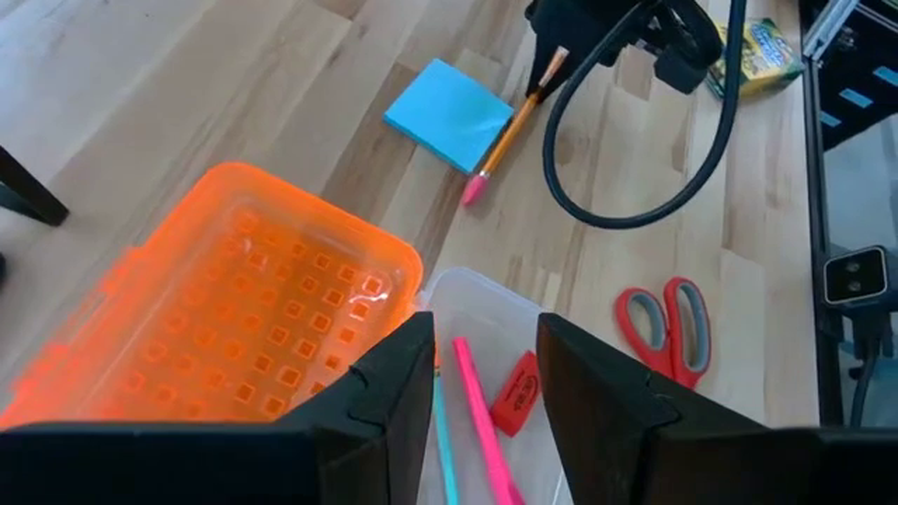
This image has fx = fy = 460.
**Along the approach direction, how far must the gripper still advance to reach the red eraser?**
0.135 meters

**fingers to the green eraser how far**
not found

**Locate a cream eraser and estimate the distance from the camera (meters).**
not visible

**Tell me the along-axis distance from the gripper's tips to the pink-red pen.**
0.121 meters

